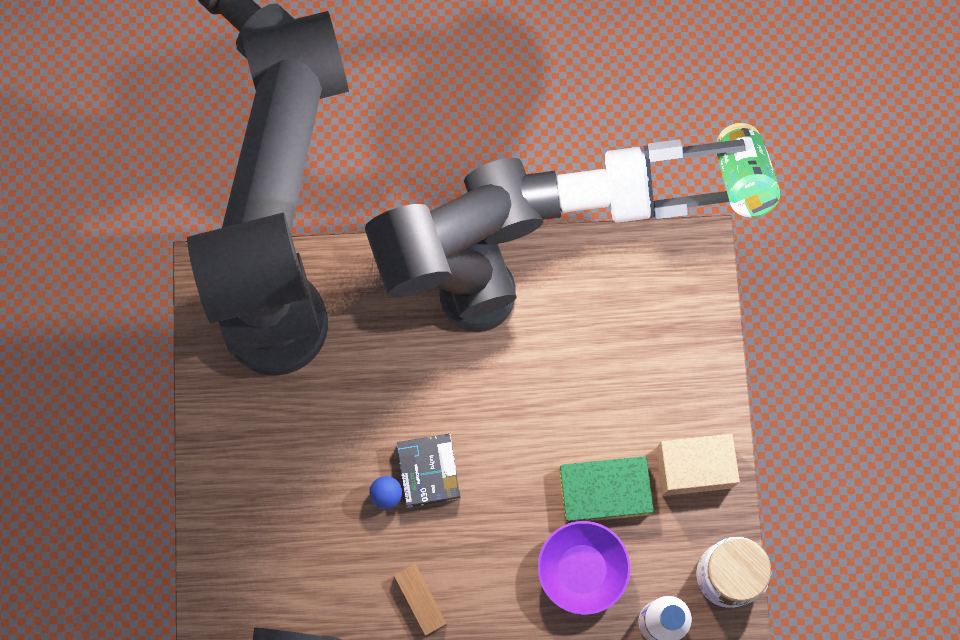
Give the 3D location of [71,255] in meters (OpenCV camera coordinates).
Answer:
(-0.730, -0.115, 2.813)

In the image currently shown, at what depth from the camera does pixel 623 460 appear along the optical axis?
2060 mm

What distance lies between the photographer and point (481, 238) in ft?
6.290

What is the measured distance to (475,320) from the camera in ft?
6.881

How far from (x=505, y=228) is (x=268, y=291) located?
32.0 cm

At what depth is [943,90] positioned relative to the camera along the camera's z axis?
2896 mm

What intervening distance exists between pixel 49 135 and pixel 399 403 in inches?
43.70

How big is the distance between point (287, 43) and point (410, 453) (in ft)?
1.813

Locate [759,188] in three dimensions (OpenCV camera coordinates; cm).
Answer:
(34.0, -16.0, 191.3)

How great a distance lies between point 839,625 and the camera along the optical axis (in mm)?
2672

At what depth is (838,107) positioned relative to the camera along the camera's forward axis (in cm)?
288.7

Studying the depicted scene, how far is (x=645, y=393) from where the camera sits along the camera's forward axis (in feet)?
6.928

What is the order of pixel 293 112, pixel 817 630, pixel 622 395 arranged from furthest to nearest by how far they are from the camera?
pixel 817 630 > pixel 622 395 > pixel 293 112

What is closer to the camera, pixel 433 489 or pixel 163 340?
pixel 433 489

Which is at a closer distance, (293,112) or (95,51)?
(293,112)

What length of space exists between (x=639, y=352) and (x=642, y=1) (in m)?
1.033

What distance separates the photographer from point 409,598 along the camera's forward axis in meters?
2.031
